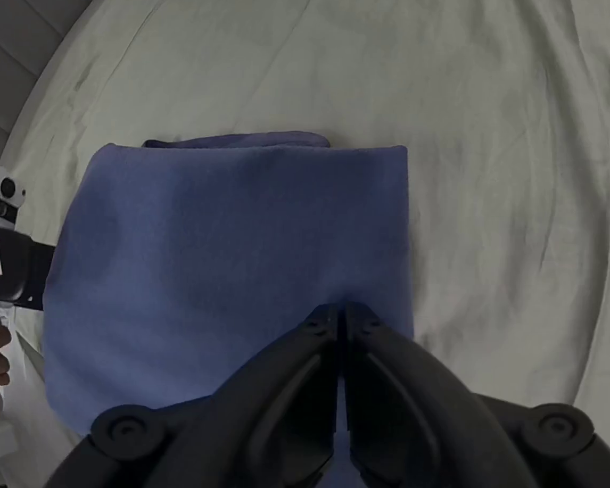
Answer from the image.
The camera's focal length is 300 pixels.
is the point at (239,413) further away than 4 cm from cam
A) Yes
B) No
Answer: A
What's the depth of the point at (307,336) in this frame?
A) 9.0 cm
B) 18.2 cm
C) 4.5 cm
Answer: A
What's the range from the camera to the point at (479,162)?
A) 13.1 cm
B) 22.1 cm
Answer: A
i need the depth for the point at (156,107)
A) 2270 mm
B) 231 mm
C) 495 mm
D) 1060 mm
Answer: B
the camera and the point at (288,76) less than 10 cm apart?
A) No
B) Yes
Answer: A
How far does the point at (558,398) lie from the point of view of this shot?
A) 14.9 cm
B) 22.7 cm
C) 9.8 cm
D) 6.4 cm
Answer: C
